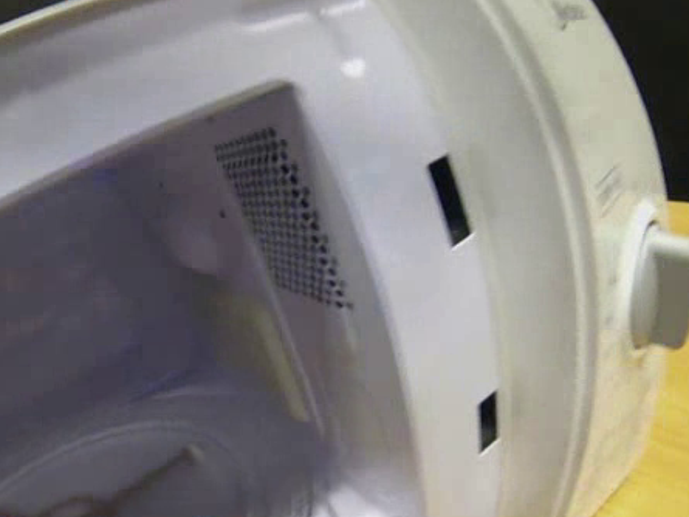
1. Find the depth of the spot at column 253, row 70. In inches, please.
3.4
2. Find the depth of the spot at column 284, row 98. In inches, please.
3.9
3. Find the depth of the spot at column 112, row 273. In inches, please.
12.3
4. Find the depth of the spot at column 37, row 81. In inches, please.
2.6
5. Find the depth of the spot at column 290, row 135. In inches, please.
4.3
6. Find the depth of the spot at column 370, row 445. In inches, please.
6.4
